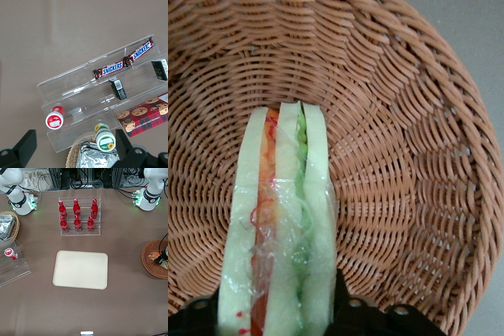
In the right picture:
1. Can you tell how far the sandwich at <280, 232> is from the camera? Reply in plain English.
That's 124 mm.
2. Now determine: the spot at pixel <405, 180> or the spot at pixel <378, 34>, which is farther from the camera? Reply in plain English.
The spot at pixel <405, 180> is further.
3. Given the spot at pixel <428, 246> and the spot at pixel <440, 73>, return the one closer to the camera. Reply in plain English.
The spot at pixel <440, 73>, by the look of it.
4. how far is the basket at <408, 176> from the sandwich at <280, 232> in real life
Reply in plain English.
Just about 105 mm.
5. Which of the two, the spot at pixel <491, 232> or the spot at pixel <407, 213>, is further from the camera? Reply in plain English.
Looks like the spot at pixel <407, 213>.
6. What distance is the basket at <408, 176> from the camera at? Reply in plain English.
Roughly 192 mm from the viewpoint.
